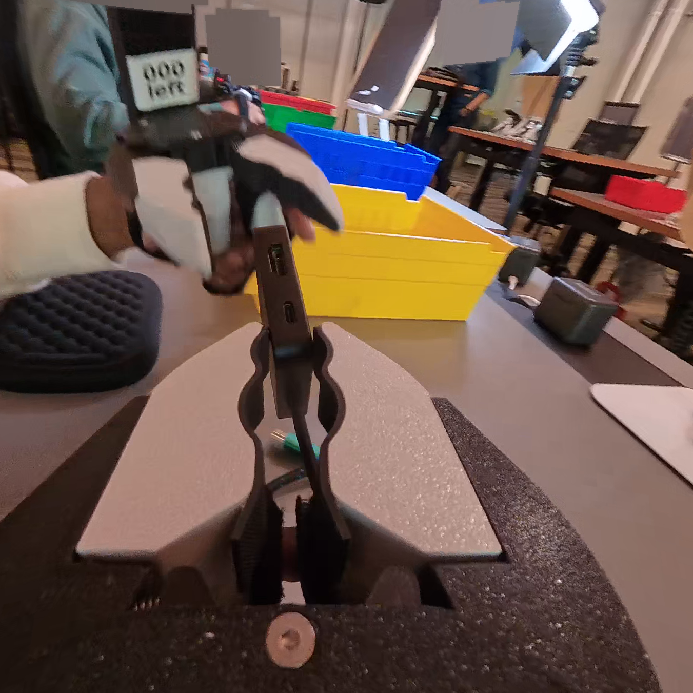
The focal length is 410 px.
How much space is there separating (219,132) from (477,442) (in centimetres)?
22.6

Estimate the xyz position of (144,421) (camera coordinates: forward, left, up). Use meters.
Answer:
(0.082, 0.043, -0.016)

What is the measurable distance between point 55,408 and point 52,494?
0.246 m

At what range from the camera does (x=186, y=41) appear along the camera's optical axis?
8.87 inches

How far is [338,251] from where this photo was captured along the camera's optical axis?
1.352 ft

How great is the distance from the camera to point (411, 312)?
0.499 m

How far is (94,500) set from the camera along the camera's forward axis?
6.6 cm

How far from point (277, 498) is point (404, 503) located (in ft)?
0.640

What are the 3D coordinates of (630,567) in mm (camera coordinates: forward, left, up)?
(273, -172, -136)

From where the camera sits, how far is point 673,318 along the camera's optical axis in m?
2.242

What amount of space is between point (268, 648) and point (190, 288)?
45.0 centimetres

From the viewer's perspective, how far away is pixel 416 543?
0.217 feet

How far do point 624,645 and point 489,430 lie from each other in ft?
1.020

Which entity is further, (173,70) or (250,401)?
(173,70)

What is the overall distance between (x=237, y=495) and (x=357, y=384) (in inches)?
1.59

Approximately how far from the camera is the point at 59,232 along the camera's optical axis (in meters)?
0.276

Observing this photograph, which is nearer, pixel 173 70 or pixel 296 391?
pixel 296 391

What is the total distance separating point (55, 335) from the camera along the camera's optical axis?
0.959 feet

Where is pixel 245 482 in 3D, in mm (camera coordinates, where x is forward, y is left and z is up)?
(72, 18, -25)

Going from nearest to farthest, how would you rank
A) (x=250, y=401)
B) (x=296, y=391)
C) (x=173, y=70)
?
(x=250, y=401), (x=296, y=391), (x=173, y=70)

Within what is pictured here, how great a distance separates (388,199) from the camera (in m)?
0.619

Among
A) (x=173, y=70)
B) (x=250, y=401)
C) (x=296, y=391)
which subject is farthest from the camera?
(x=173, y=70)
